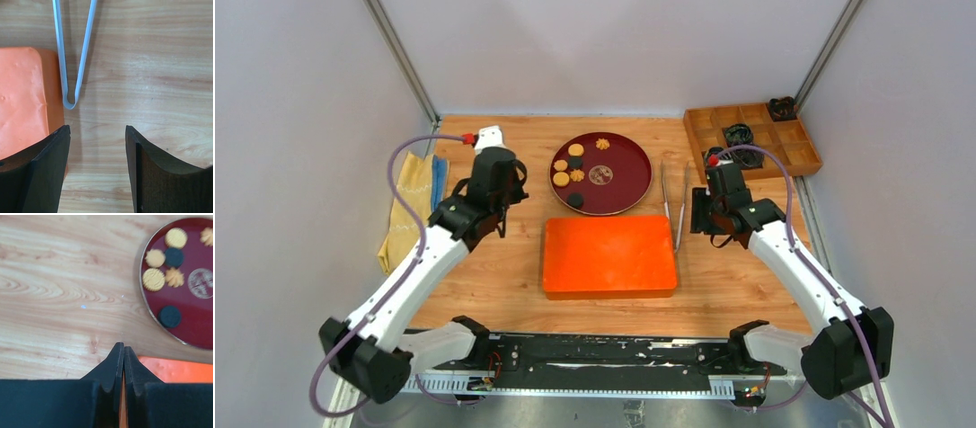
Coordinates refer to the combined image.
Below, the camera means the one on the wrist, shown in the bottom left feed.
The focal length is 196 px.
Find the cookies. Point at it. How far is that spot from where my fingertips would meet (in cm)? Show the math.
Where the fingertips would meet: at (123, 349), depth: about 14.9 cm
Cookies: at (153, 279), depth: about 40.6 cm
Ahead = object depth - fingertip depth = 40.6 - 14.9 = 25.7 cm
Right of the fingertips: about 6.2 cm
Down from the fingertips: about -11.4 cm
Total distance = sqrt(ahead^2 + right^2 + down^2) = sqrt(25.7^2 + 6.2^2 + (-11.4)^2) = 28.8 cm
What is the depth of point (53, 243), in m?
0.401
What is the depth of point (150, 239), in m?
0.409
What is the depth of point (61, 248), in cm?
40.2
